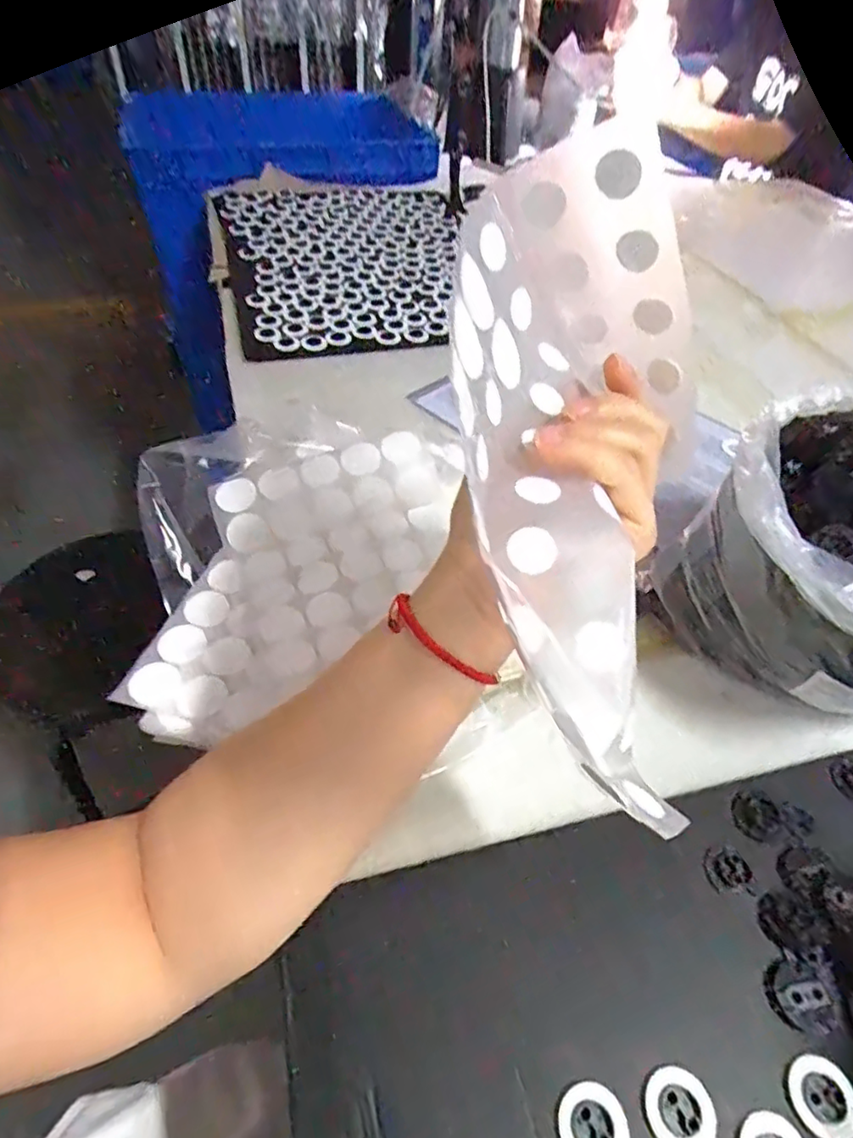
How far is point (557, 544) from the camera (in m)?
0.21
